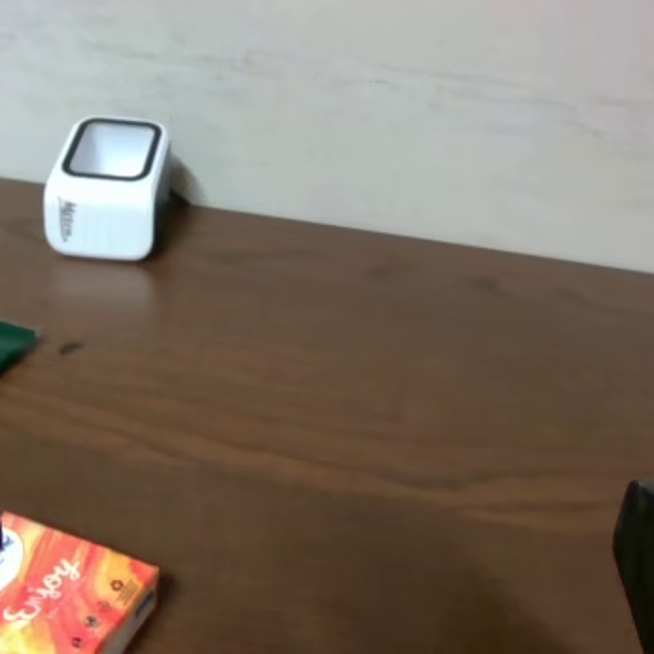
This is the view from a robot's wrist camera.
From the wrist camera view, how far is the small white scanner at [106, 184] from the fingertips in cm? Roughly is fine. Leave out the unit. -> 44
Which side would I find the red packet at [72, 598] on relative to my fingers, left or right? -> left
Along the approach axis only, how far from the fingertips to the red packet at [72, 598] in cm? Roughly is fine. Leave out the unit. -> 8
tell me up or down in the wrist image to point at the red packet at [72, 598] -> down
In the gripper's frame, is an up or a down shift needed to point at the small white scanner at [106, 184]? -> down
